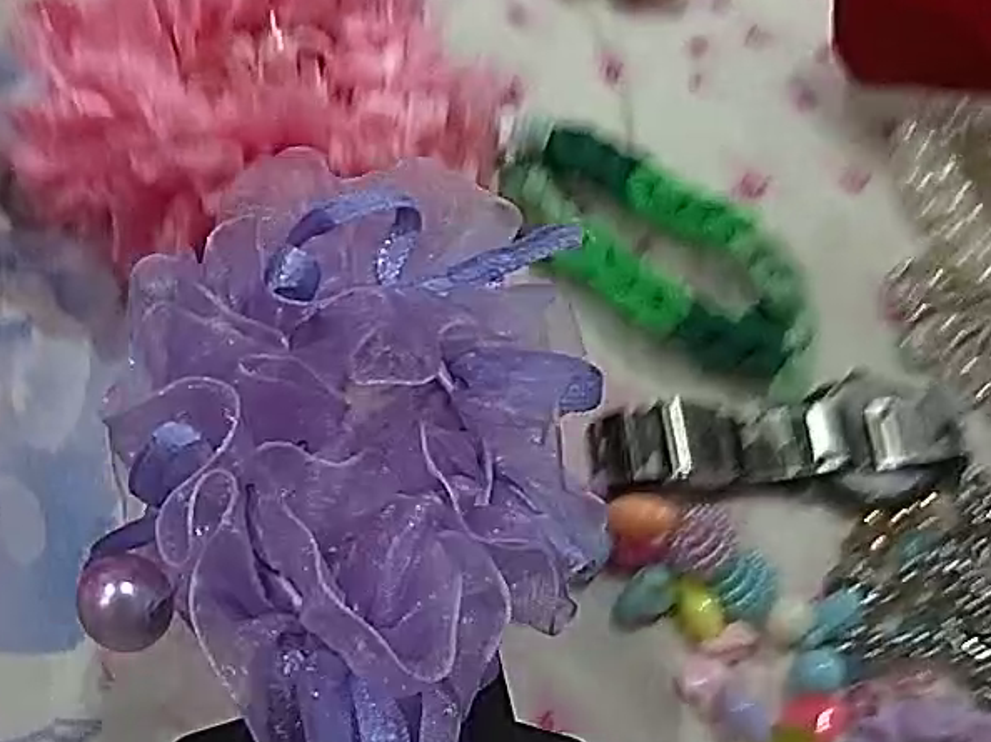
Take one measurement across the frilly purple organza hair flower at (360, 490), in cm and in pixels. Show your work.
Physical size ≈ 5.3 cm
Edges: (133, 368), (573, 604)
Size in the image = sqrt((573 - 133)^2 + (604 - 368)^2) = 499 px
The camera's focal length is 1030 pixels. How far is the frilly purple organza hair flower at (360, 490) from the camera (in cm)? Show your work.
Distance = focal length * physical size / size in the image = 1030 * 5.3 / 499 = 10.9 cm
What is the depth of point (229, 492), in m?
0.096
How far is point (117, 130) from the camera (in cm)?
16.4
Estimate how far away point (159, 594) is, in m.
0.100
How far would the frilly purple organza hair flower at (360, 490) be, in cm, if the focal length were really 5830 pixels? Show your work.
Distance = focal length * physical size / size in the image = 5830 * 5.3 / 499 = 61.9 cm
